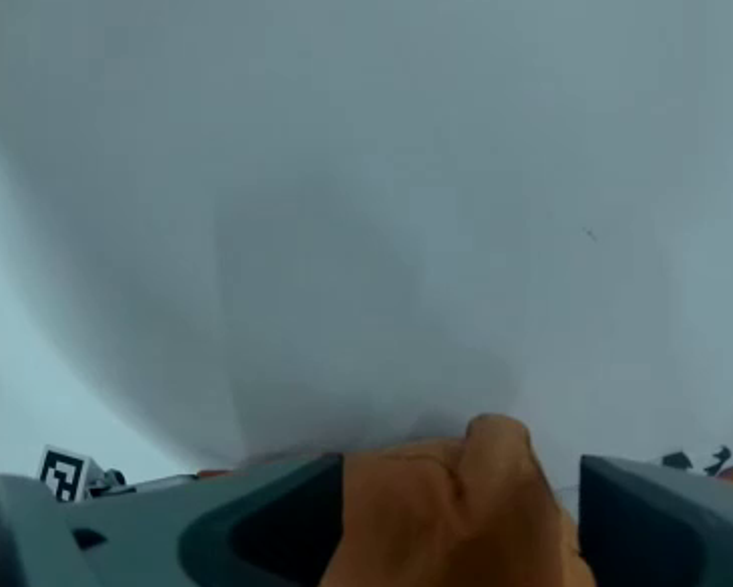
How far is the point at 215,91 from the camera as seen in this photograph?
0.456 feet

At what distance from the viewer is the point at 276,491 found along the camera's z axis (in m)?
0.065

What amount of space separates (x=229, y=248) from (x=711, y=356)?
0.960 feet

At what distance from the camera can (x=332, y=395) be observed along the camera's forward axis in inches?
7.49

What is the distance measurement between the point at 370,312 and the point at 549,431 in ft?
0.437

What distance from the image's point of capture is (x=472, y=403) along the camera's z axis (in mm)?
161

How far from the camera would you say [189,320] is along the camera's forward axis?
214mm

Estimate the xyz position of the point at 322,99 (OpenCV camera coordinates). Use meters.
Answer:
(-0.023, -0.083, 0.124)

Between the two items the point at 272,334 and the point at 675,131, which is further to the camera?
the point at 272,334

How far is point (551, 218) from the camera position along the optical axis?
11.1 cm

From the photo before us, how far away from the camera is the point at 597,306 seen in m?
0.117

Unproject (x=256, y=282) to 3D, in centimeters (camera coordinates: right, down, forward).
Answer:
(-6.3, -0.6, 17.7)

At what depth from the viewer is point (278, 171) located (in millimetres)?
145

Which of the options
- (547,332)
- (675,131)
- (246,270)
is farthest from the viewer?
(246,270)

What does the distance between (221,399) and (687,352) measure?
323 millimetres

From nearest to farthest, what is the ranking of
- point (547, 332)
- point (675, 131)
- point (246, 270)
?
point (675, 131)
point (547, 332)
point (246, 270)

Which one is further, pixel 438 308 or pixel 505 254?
pixel 438 308

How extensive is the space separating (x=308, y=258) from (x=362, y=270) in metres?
0.029

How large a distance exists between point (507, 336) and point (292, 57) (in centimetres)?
16.4

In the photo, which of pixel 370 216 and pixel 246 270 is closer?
pixel 370 216

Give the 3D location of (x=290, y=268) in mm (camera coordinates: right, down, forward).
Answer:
(-40, -13, 165)

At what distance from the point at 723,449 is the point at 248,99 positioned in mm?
419

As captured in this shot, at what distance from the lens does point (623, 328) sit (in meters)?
0.115
